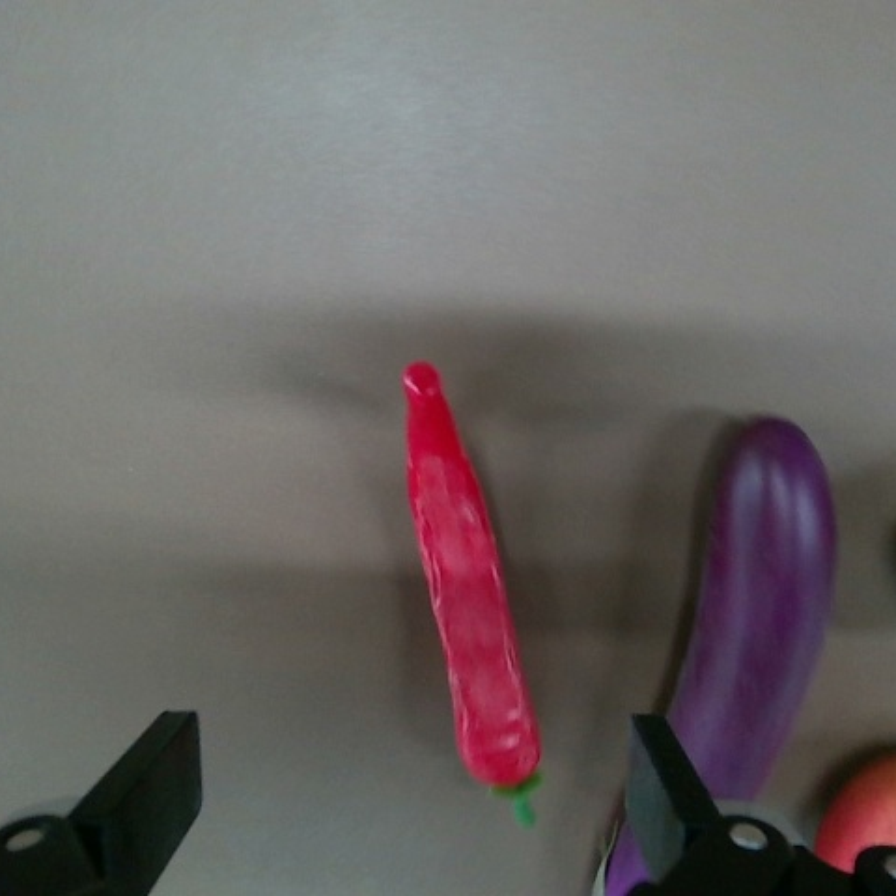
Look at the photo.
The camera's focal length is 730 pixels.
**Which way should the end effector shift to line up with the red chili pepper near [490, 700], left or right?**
In this image, the red chili pepper near [490, 700] sits on the gripper's right.

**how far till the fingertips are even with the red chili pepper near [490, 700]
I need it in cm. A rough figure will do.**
Looking down the gripper's axis, the fingertips are behind the red chili pepper near [490, 700] by 8 centimeters.

